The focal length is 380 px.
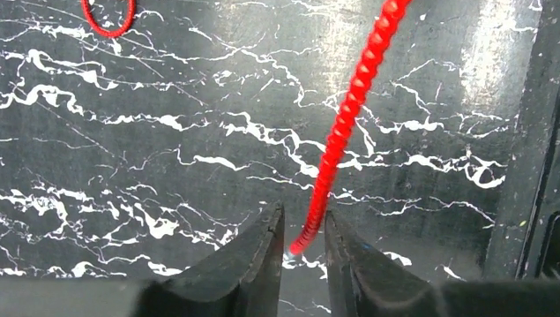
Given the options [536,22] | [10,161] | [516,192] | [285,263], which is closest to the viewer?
[536,22]

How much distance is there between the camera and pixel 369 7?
0.35m

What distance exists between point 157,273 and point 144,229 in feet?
0.18

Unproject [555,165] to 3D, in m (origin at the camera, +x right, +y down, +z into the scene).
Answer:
(0.252, 0.006, 0.329)

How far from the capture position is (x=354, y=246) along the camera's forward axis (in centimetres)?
9.8

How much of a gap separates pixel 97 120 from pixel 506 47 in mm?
432

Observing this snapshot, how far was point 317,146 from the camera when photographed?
0.38 m

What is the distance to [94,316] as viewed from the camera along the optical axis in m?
0.03

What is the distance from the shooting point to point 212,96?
40.8cm

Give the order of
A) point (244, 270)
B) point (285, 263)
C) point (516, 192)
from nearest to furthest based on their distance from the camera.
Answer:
point (244, 270)
point (516, 192)
point (285, 263)

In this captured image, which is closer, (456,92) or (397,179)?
(456,92)

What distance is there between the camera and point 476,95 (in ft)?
1.10

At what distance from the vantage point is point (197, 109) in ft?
1.36

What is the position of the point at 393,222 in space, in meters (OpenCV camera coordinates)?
(0.115, 0.065, 0.376)

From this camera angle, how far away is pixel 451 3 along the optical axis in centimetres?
32.8

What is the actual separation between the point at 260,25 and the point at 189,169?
0.563ft

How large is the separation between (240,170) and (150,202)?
0.12m

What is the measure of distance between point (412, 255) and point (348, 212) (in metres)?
0.08

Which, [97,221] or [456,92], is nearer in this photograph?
[456,92]

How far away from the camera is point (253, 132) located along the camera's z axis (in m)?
0.40

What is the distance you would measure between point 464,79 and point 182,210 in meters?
0.33

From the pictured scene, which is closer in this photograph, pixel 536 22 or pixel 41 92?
pixel 536 22

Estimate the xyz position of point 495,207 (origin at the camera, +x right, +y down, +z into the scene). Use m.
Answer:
(0.205, 0.046, 0.346)
